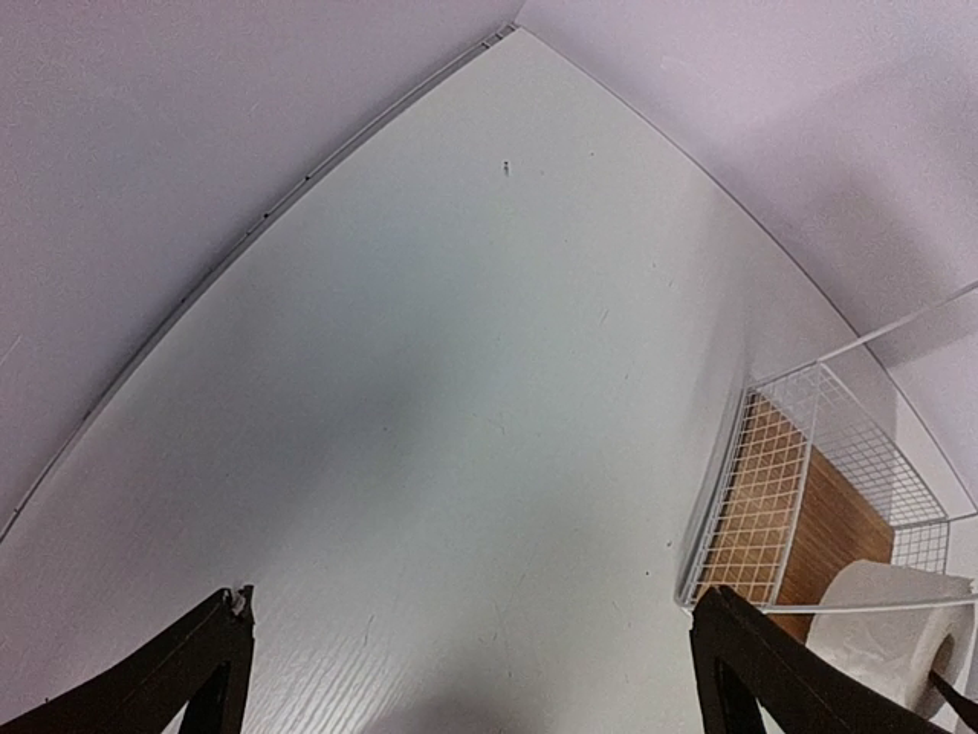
tool tip to the plain white paper towel roll @ (880, 665) along axis (centimetres): 6.5
end effector centering move for the plain white paper towel roll @ (880, 665) (centimetres; use signs: + is right and up): (+28.2, -20.7)
